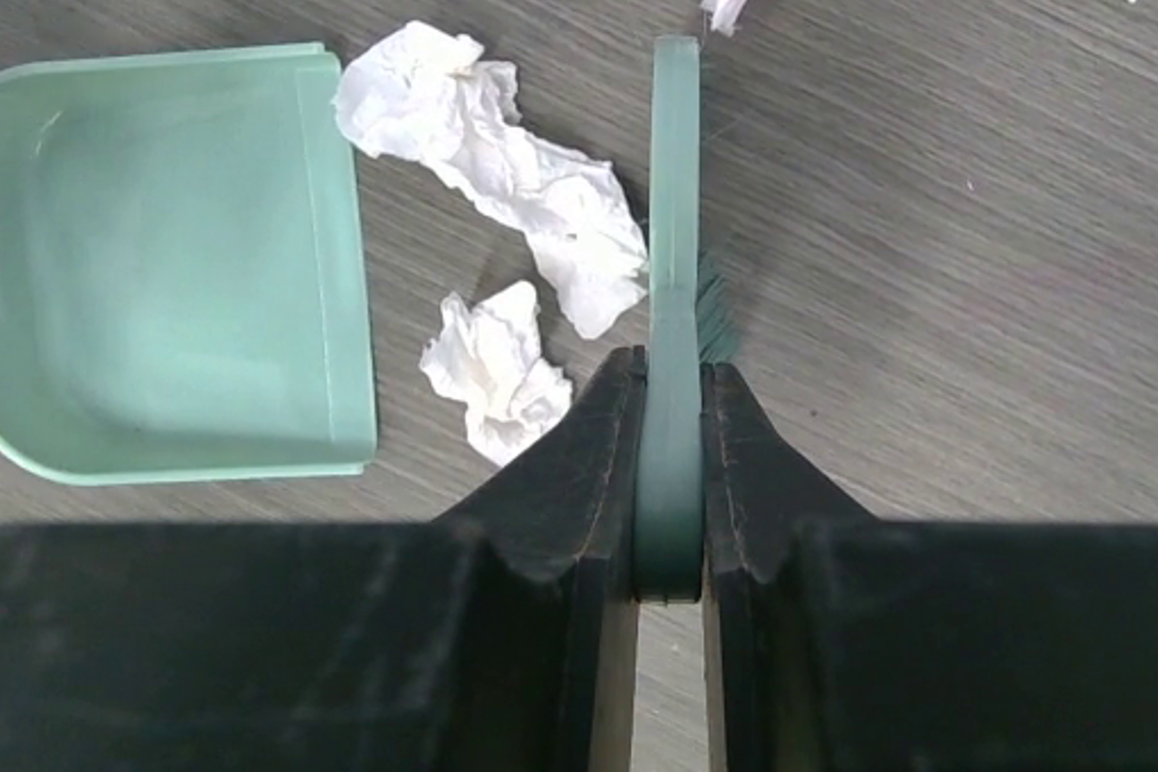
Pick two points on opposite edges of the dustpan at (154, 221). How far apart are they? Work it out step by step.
Actual size ≈ 14.4 cm
Edges: (143, 56), (173, 480)
Size in pixels = sqrt((173 - 143)^2 + (480 - 56)^2) = 425 px
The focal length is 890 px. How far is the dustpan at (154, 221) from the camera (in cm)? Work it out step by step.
Depth = focal length * actual size / size in pixels = 890 * 14.4 / 425 = 30.2 cm
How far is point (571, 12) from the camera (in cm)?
28.4
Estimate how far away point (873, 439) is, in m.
0.292
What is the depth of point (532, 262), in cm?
29.6
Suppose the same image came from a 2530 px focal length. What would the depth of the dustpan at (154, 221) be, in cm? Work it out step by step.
Depth = focal length * actual size / size in pixels = 2530 * 14.4 / 425 = 85.7 cm
